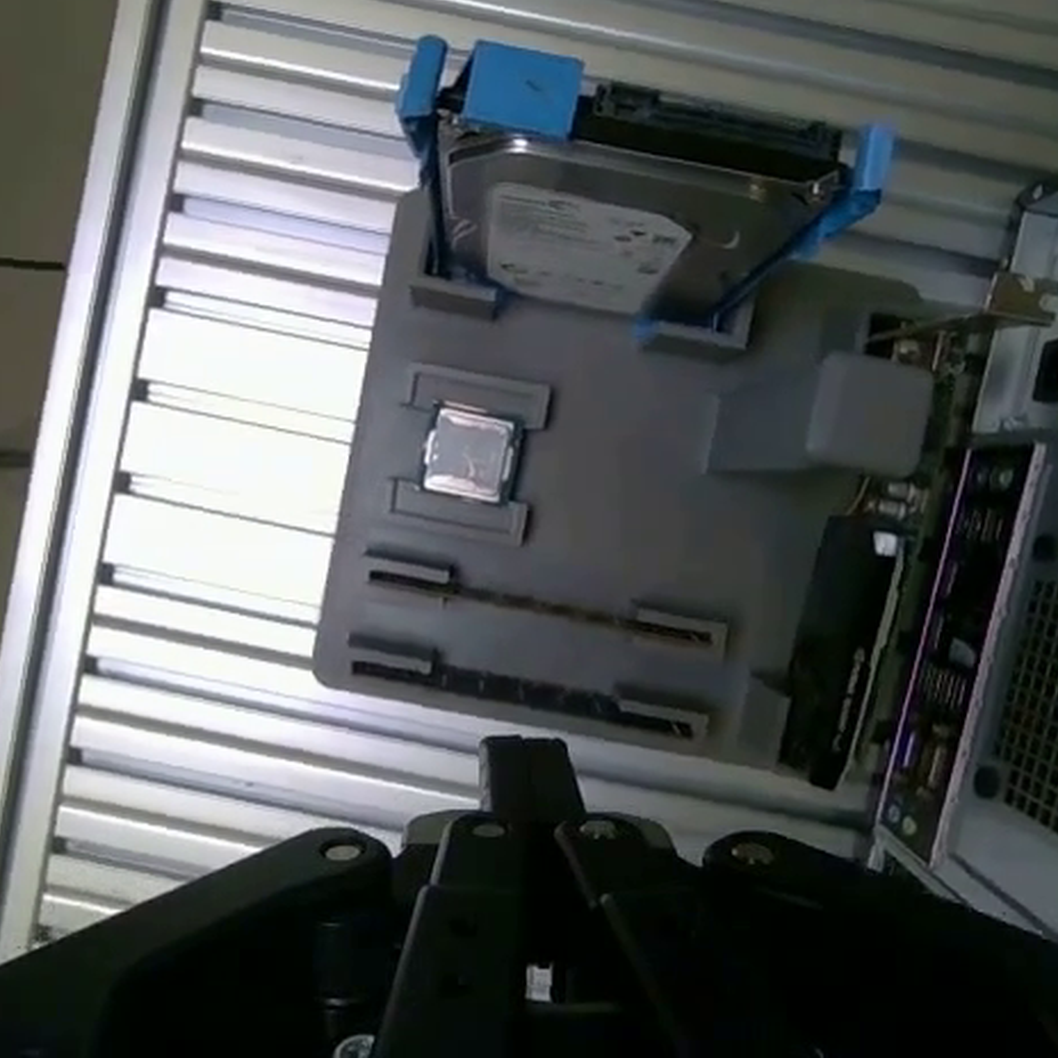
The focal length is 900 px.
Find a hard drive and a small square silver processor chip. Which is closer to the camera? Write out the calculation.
Hard drive: pixel (628, 201), depth ≈ 23.9 cm
Small square silver processor chip: pixel (470, 452), depth ≈ 35.3 cm
Compare the depths: 23.9 < 35.3
Answer: hard drive
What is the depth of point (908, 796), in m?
0.347
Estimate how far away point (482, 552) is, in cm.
36.5
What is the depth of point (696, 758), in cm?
37.4
